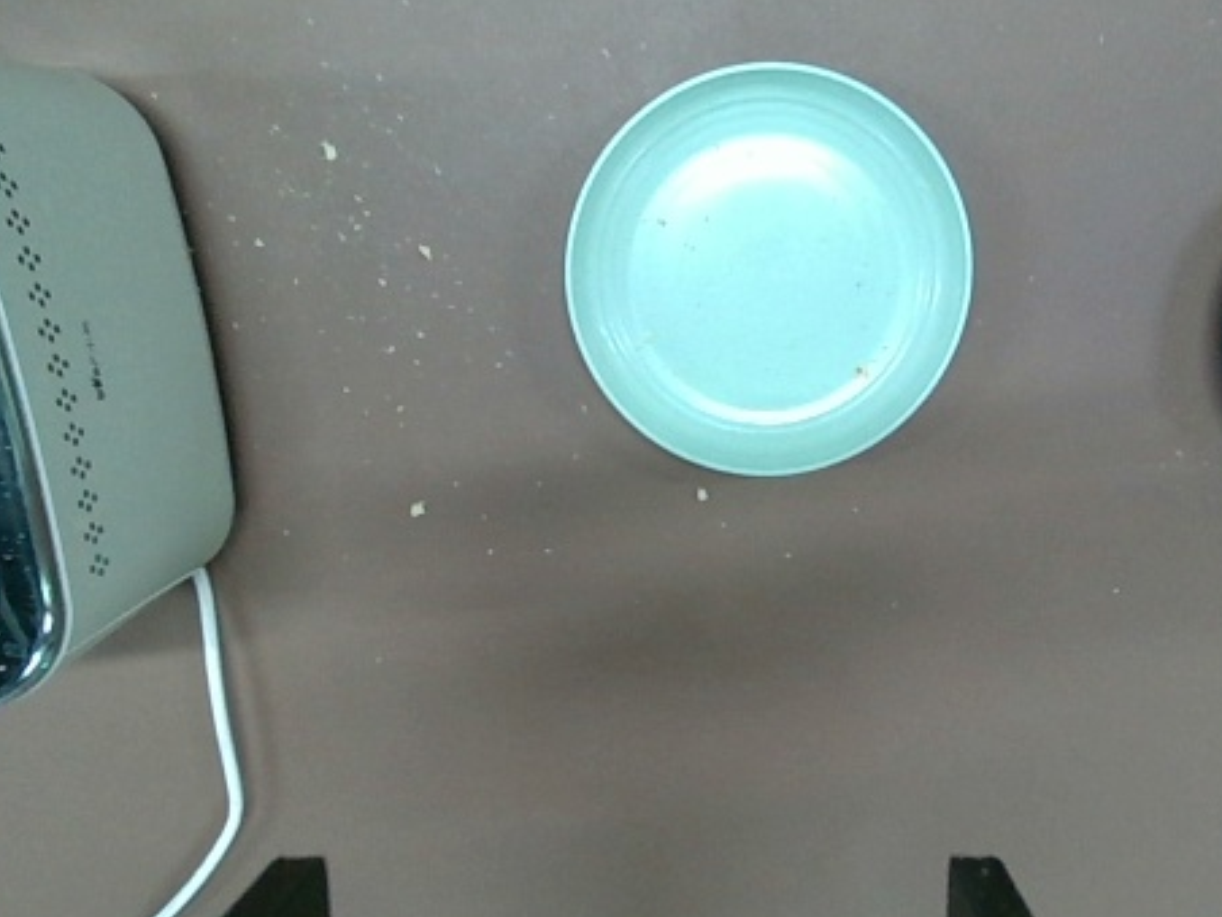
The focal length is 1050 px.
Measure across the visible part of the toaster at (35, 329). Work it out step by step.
True span ≈ 24.5 cm
Opposite edges: (35, 68), (35, 683)
Span in pixels = 683 - 68 = 615 px
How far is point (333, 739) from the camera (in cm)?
58.4
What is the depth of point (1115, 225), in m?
0.531
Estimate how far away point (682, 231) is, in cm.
51.8
